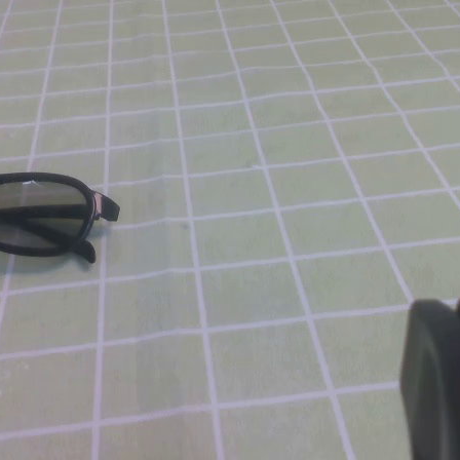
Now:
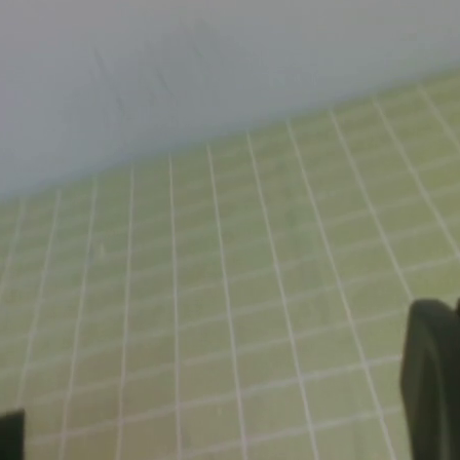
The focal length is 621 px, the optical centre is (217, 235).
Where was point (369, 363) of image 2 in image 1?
[183, 106]
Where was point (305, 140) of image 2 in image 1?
out of view
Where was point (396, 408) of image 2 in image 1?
[200, 134]
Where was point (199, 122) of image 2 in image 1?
out of view
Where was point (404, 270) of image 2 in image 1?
[237, 49]
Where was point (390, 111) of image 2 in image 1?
out of view
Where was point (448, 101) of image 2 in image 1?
out of view
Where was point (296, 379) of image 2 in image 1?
[104, 114]
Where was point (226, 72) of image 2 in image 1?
out of view
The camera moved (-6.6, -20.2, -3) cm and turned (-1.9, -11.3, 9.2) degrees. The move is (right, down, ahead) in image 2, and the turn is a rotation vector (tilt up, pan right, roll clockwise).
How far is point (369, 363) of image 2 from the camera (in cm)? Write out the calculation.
Same point in image 1: (183, 106)
Lens distortion: small
With the camera's turn undone = (183, 106) rotated by (1.9, 11.3, -9.2) degrees = (284, 81)
Disparity in y = 81 - 363 = -282 px
Pixels from centre = 81 - 235 = -154 px
Depth = (focal length × move down - pixels from centre × move ahead) / disparity = (621 × (-20.2) - (-154) × (-3)) / (-282) = (-12544.2 - 462) / (-282) = -13006.2 / (-282) = 46.1 cm
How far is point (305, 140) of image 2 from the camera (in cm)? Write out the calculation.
Same point in image 1: out of view, so can't triangulate
Depth ≈ 68.3 cm
